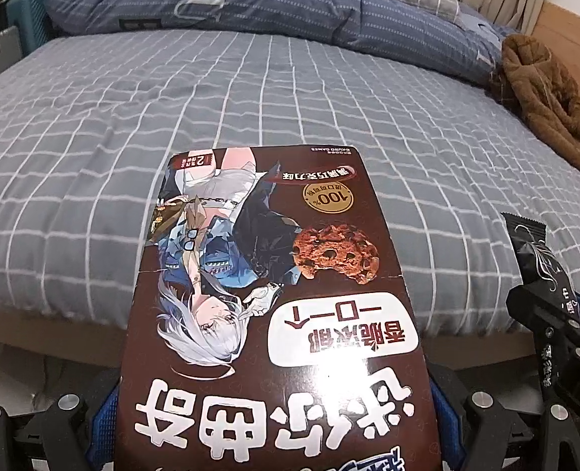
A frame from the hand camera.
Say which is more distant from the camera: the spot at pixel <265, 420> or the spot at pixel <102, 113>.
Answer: The spot at pixel <102, 113>.
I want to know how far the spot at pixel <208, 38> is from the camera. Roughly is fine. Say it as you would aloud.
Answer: Six hundred ninety-two millimetres.
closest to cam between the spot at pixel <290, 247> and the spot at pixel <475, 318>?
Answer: The spot at pixel <290, 247>.
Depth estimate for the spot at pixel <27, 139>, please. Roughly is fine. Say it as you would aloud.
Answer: Two hundred sixty-nine millimetres.
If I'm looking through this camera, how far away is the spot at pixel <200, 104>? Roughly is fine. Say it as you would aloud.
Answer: Three hundred sixty-four millimetres.
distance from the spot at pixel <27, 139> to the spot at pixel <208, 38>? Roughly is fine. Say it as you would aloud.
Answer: Six hundred millimetres.
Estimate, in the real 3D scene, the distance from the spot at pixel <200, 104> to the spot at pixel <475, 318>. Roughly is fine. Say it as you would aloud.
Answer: Four hundred five millimetres.
